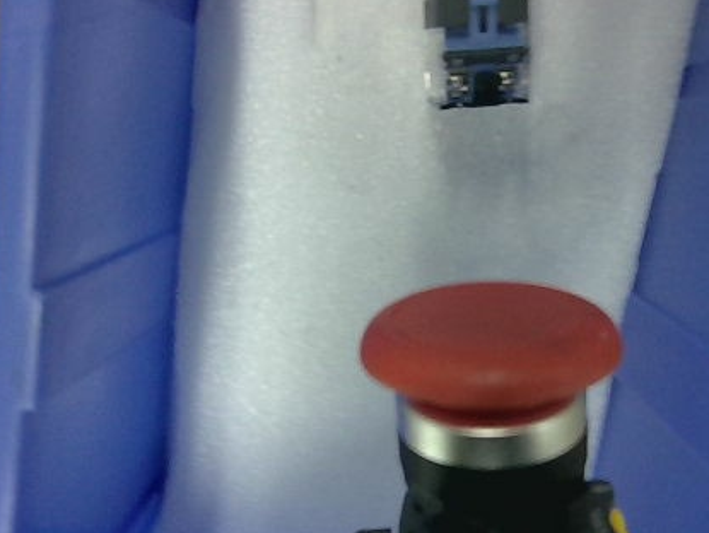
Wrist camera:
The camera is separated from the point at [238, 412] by 0.300 m.
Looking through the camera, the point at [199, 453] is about 0.305 m away.
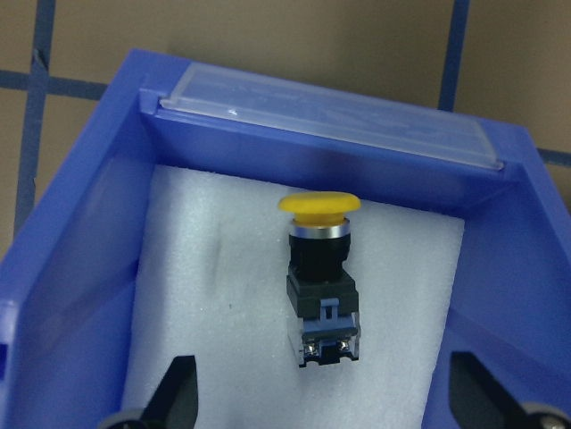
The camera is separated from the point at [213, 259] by 0.219 m.
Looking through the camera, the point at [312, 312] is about 0.190 m away.
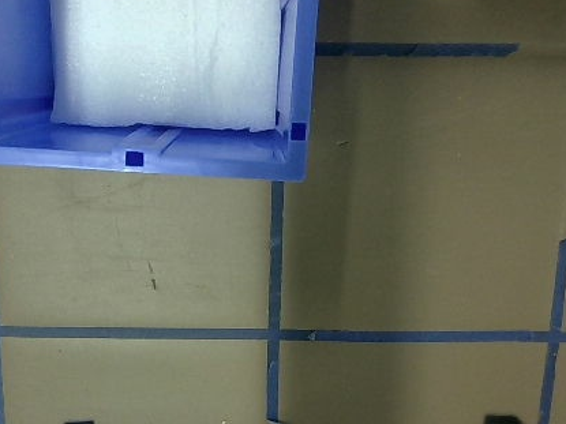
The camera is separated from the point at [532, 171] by 0.530 m.
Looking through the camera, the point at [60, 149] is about 0.370 m away.
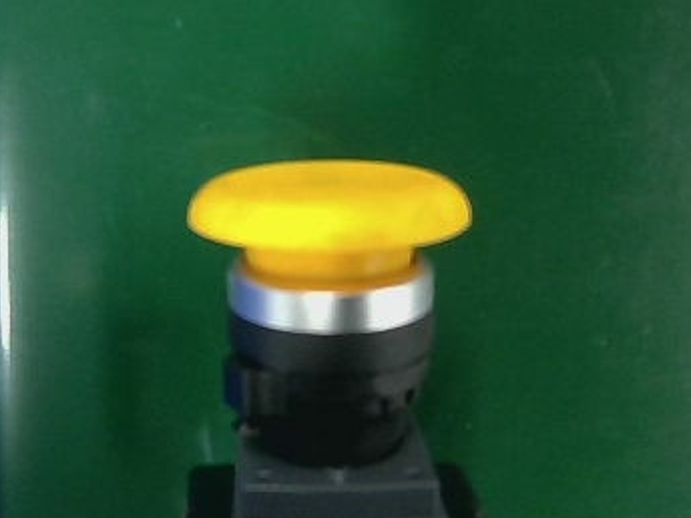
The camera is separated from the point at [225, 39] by 0.170 m.
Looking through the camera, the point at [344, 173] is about 0.138 m away.
